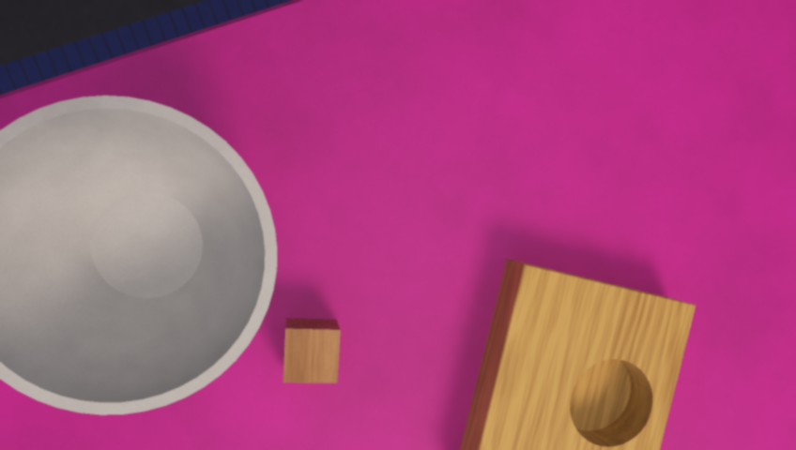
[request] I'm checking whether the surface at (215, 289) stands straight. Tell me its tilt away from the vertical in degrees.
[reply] About 38°.
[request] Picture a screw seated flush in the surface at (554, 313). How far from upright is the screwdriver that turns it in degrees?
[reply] About 0°.
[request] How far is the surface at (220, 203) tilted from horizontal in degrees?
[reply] About 54°.
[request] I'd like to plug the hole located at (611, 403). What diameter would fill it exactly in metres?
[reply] About 0.04 meters.
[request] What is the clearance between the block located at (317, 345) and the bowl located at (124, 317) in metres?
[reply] About 0.02 meters.
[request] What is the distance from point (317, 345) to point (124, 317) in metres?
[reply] About 0.08 meters.
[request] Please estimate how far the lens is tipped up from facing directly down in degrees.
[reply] About 10°.
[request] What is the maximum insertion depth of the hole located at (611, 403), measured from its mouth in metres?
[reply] About 0.02 meters.
